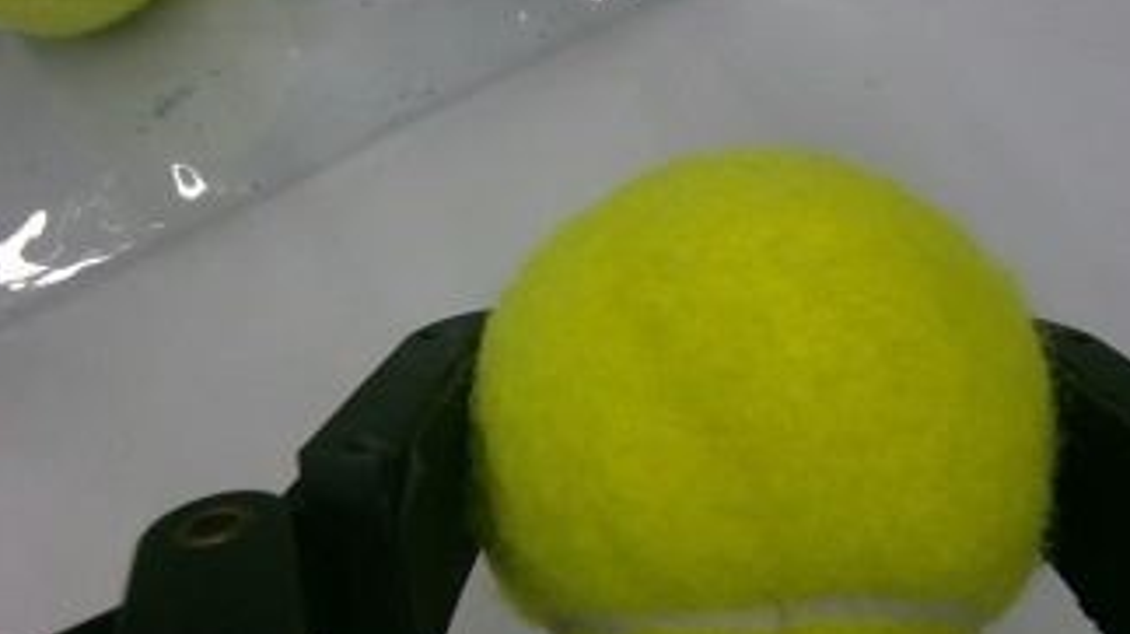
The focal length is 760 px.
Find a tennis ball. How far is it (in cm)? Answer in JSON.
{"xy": [760, 397], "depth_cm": 6.8}
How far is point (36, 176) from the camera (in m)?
0.184
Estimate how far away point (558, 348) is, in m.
0.075
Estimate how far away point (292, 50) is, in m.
0.195
